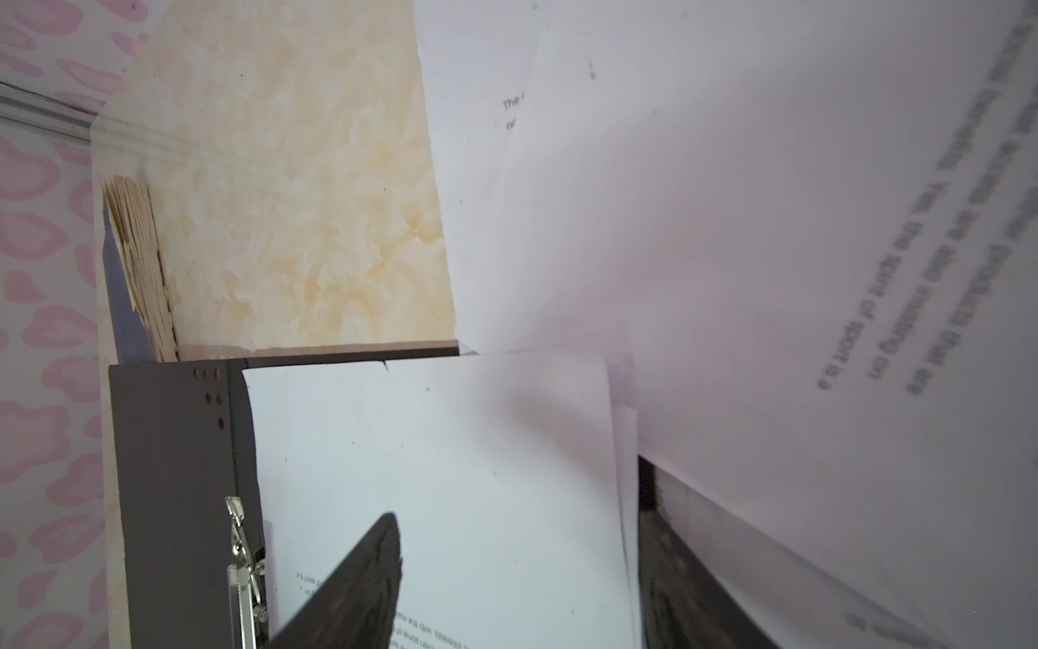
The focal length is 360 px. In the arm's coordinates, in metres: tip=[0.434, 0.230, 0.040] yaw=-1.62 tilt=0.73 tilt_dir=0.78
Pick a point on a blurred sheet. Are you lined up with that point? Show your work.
Blurred sheet: pixel (787, 253)
Spot straight below the gripper: (552, 497)
Error right in the image ≈ 0.059 m
Error up in the image ≈ 0.065 m
Image right, in the arm's axes = (cos(yaw), sin(yaw)) = (cos(-1.62), sin(-1.62)) = (-0.049, -0.999)
Image up, in the arm's axes = (-sin(yaw), cos(yaw)) = (0.999, -0.049)
Move = error right × image right + error up × image up = 0.059 × (-0.049, -0.999) + 0.065 × (0.999, -0.049) = (0.062, -0.062) m
Goal = tip + move = (0.434, 0.230) + (0.062, -0.062) = (0.496, 0.168) m
Length of the move = √(0.062² + (-0.062)²) = 0.088 m
Lined up (within 0.02 m)? 0.088 ≥ 0.02, so no
